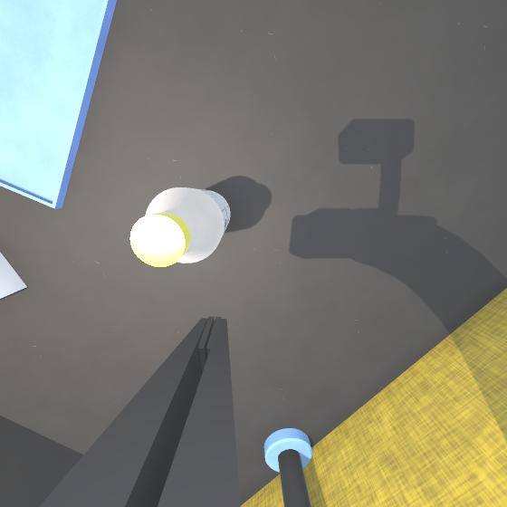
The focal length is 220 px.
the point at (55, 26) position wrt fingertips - Left 0.21m; up 0.20m; forward 0.23m.
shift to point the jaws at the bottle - Left 0.03m; up 0.03m.
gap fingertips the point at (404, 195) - 0.33m.
